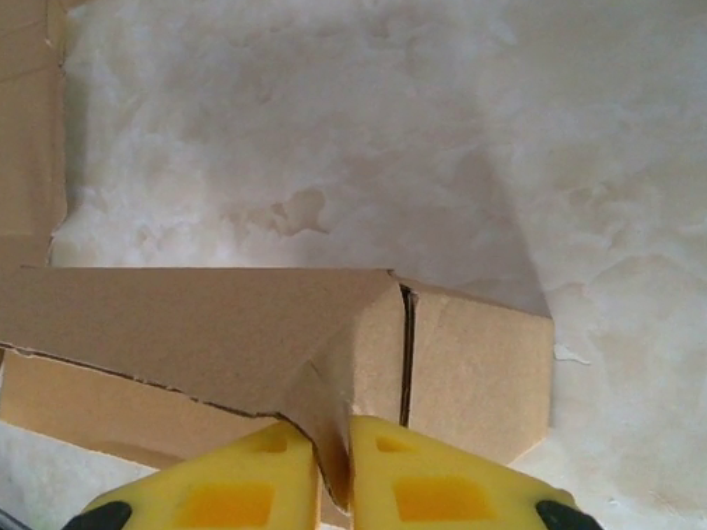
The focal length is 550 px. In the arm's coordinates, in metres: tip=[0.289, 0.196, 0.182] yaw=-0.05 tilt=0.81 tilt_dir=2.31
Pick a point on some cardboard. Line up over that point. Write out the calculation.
Cardboard: at (308, 348)
Going straight down, the gripper lands at: (428, 406)
Offset right in the picture ≈ -0.003 m
Offset up in the picture ≈ 0.016 m
Picture right, in the arm's axes = (cos(yaw), sin(yaw)) = (cos(-0.05), sin(-0.05)) = (0.999, -0.050)
Picture up, in the arm's axes = (-sin(yaw), cos(yaw)) = (0.050, 0.999)
Move = offset right * picture right + offset up * picture up = -0.003 * (0.999, -0.050) + 0.016 * (0.050, 0.999) = (-0.002, 0.016) m
Target = tip + move = (0.289, 0.196) + (-0.002, 0.016) = (0.287, 0.212) m
Distance to move = sqrt((-0.002)^2 + 0.016^2) = 0.016 m
Lined up to begin with (within 0.02 m)? 0.016 < 0.02, so yes
